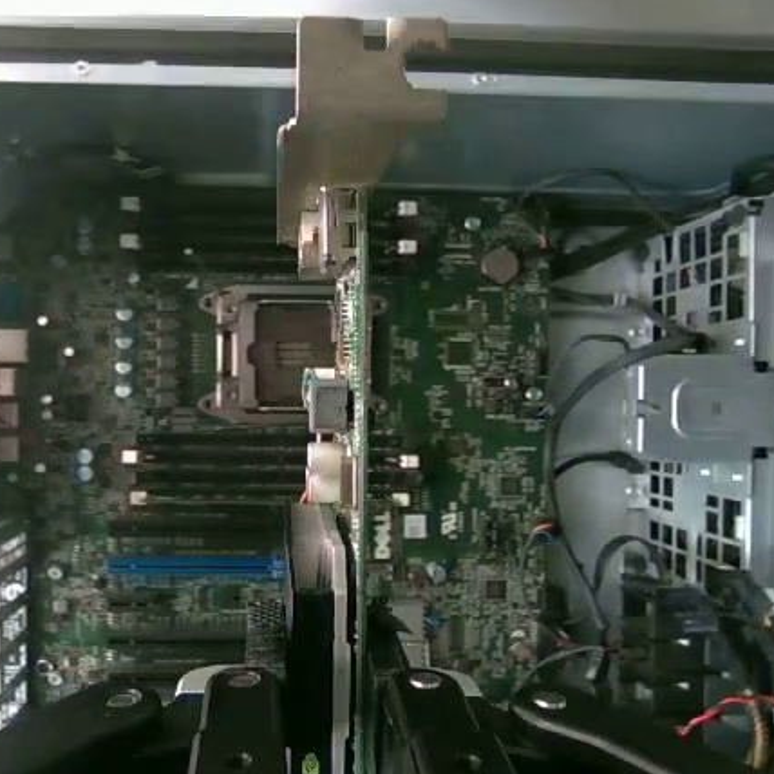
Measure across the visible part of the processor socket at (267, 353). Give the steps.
Physical size ≈ 7.6 cm
Endpoints: (267, 284), (267, 424)
Size in the image = 424 - 284 = 140 px
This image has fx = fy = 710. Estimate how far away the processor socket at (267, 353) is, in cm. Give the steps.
Depth = focal length · physical size / size in the image = 710 · 7.6 / 140 = 38.5 cm
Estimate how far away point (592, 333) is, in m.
0.411
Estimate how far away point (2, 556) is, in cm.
34.7
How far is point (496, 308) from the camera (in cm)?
39.7
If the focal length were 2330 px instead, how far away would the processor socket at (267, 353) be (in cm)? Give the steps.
Depth = focal length · physical size / size in the image = 2330 · 7.6 / 140 = 126.5 cm
